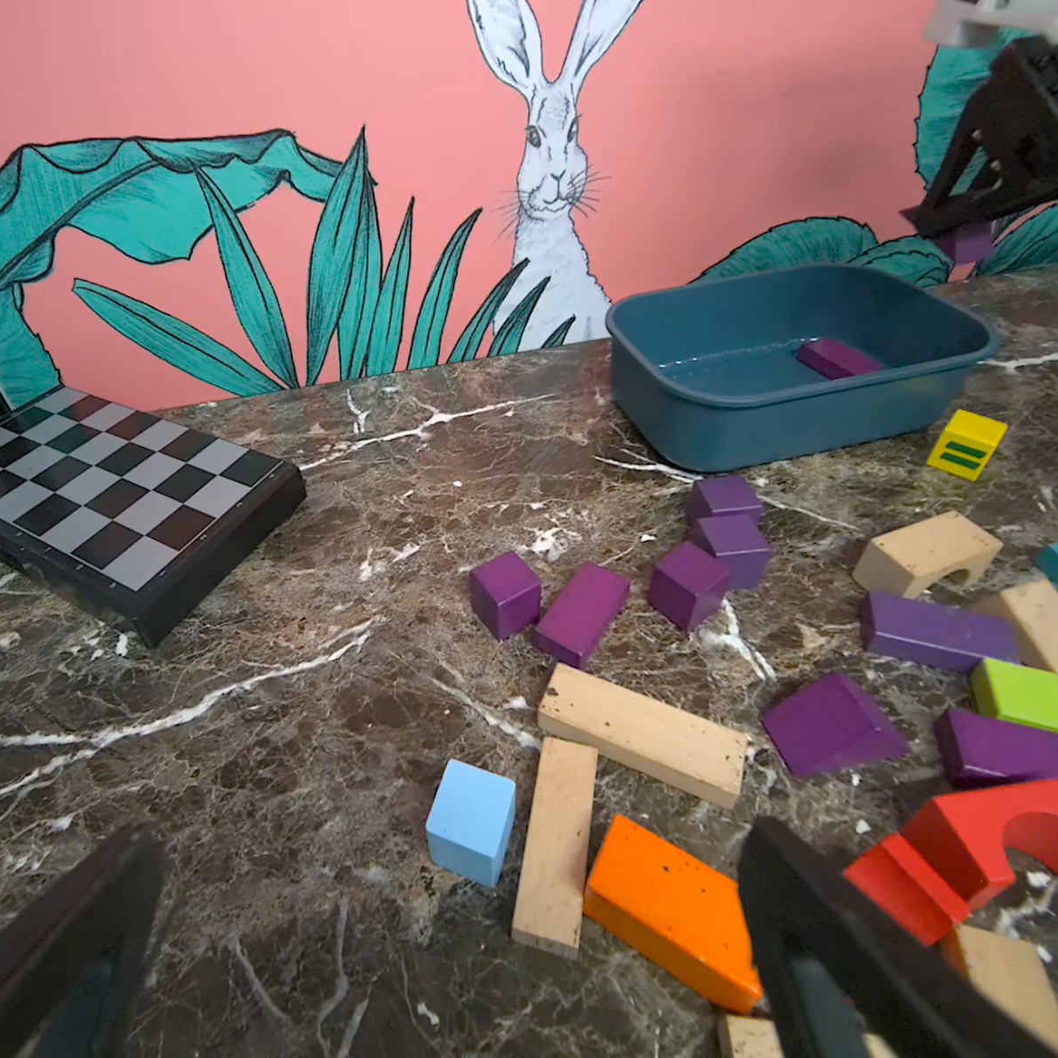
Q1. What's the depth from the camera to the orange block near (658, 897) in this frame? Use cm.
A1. 20.8 centimeters.

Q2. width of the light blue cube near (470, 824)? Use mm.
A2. 31 millimeters.

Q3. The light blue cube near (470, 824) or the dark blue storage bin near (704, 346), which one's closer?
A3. The light blue cube.

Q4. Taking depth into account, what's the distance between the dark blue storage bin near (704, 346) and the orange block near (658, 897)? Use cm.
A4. 43.3 centimeters.

